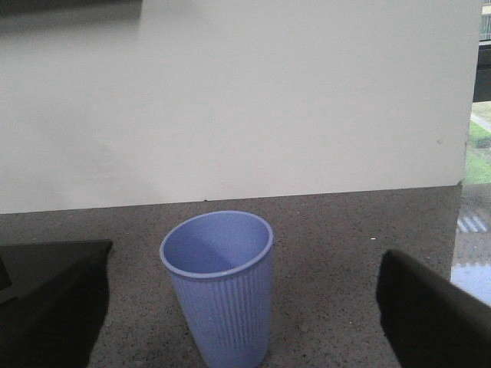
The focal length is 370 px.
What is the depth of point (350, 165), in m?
0.532
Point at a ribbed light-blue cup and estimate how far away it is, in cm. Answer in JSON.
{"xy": [217, 256], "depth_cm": 31.4}
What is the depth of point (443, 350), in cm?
7.2
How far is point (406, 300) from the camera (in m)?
0.087
